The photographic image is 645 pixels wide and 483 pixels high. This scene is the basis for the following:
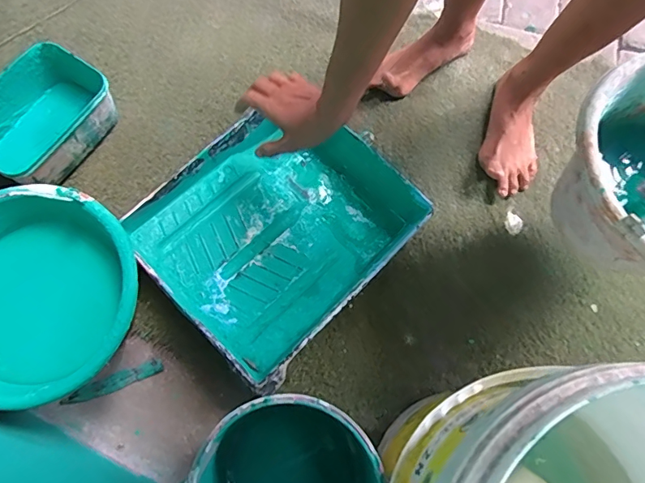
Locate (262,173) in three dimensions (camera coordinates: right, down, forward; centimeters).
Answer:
(-9.2, -10.4, 70.1)

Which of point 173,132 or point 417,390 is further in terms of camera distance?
point 173,132

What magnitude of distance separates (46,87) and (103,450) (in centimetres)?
54.7

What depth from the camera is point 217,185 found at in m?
0.678

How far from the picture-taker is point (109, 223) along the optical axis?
0.524 meters

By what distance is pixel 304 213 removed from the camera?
686mm

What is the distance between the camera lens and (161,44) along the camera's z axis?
0.785 meters

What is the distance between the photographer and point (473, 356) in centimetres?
65.9

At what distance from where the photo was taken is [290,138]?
0.542 m

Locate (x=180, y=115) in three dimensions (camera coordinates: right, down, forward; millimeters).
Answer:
(-231, -205, 743)

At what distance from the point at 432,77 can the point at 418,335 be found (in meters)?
0.438

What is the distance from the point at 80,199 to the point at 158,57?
14.53 inches

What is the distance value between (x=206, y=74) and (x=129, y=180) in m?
0.223

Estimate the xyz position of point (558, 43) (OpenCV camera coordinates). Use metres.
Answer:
(0.318, -0.268, 0.643)

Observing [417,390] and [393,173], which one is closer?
[417,390]

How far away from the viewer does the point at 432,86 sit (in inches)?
31.48

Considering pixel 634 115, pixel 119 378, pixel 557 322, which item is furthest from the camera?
pixel 557 322

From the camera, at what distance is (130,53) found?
0.773 meters

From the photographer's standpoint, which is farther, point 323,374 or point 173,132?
point 173,132

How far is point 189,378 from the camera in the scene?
0.625m

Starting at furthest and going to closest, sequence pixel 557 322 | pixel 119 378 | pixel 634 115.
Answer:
pixel 557 322
pixel 119 378
pixel 634 115

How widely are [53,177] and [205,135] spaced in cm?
23.2

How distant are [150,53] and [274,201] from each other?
1.163 feet
